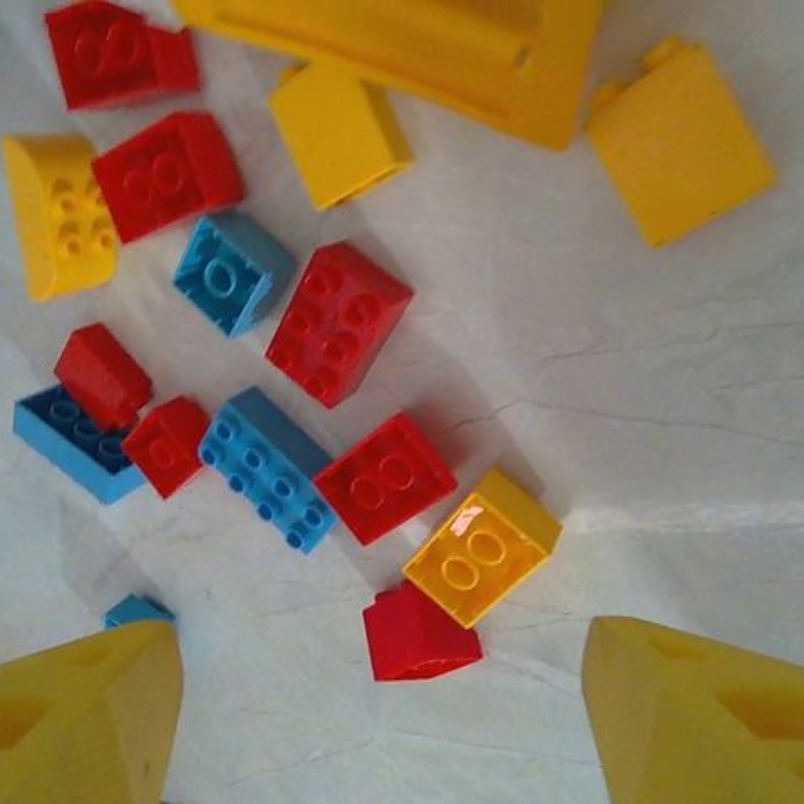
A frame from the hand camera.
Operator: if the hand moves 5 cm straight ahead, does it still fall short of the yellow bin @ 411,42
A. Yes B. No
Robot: A
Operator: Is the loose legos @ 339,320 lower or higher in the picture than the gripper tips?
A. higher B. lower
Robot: A
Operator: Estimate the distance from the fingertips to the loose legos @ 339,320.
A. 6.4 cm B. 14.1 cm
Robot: B
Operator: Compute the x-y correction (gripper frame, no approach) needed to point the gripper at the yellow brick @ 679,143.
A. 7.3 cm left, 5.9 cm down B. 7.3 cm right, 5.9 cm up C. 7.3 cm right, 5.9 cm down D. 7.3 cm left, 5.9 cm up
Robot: B
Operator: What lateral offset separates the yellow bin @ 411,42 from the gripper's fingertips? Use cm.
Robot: 0.8 cm right
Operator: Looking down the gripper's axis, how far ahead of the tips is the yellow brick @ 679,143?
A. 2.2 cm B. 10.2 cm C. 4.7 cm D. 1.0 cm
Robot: B
